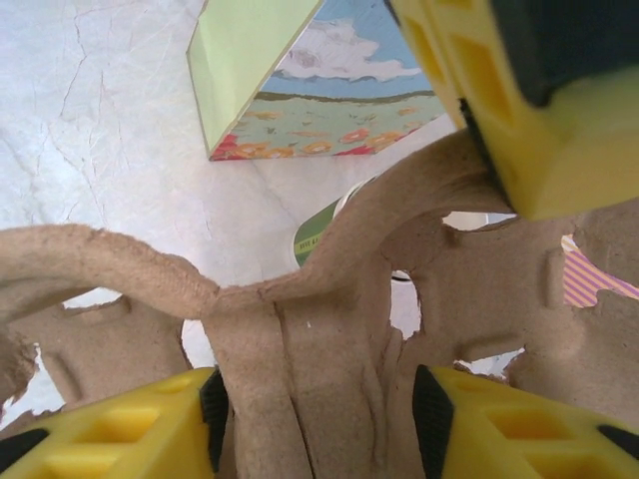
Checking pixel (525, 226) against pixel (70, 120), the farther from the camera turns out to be pixel (70, 120).
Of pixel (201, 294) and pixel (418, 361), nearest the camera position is pixel (201, 294).
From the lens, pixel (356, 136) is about 15.4 in away.
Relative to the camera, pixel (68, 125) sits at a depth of 12.2 in.
